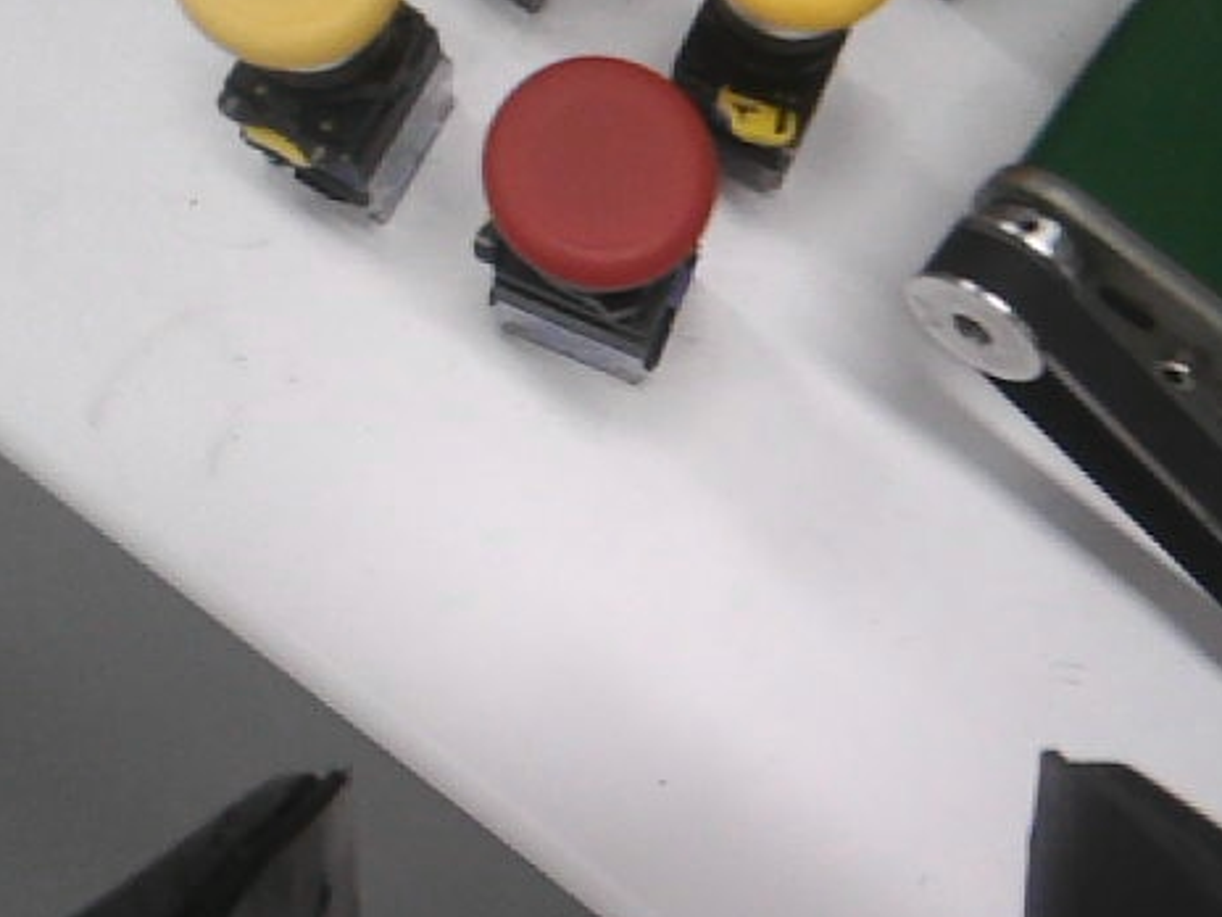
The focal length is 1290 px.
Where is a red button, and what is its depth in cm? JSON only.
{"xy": [599, 151], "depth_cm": 21.0}
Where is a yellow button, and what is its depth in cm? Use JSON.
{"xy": [283, 25], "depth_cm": 20.6}
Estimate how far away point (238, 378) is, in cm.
27.2
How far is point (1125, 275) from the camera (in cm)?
22.1
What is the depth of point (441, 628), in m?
0.271
